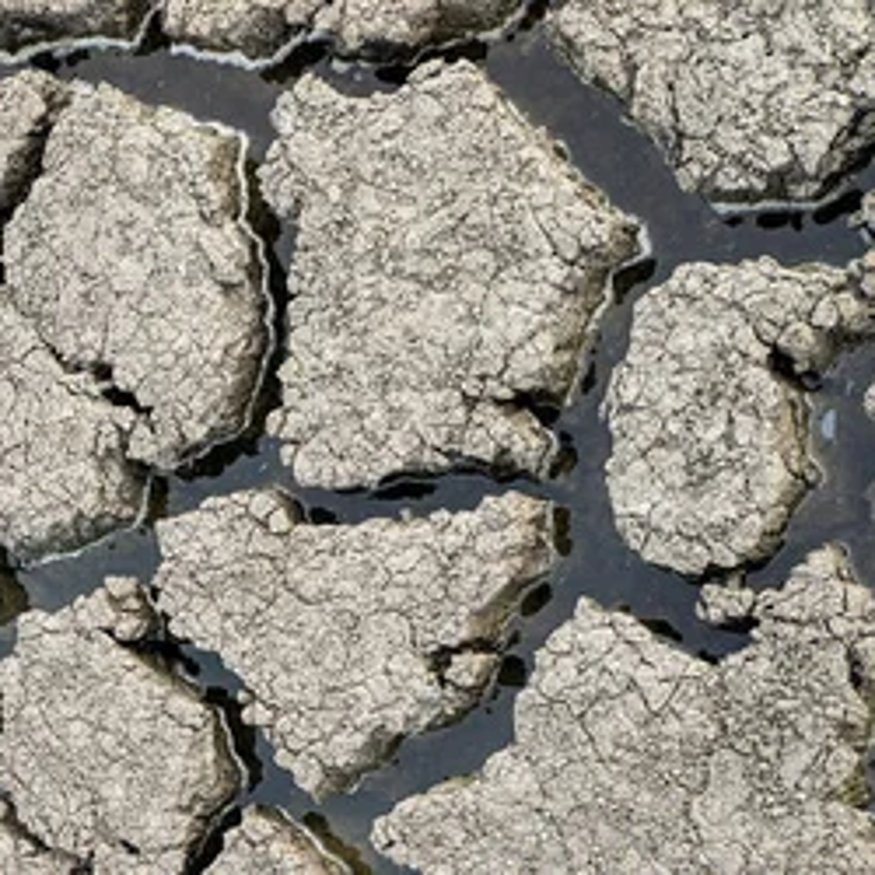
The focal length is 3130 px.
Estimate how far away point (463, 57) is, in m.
3.506
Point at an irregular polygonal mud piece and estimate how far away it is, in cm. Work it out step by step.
Pixel: (432, 281)
Opposite edges: (421, 474), (439, 64)
Apparent span = sqrt((439 - 421)^2 + (474 - 64)^2) = 410 px
Real span ≈ 45.0 cm
Depth = focal length * real span / apparent span = 3130 * 45.0 / 410 = 343.5 cm
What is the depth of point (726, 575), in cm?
328.3
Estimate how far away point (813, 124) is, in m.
3.207
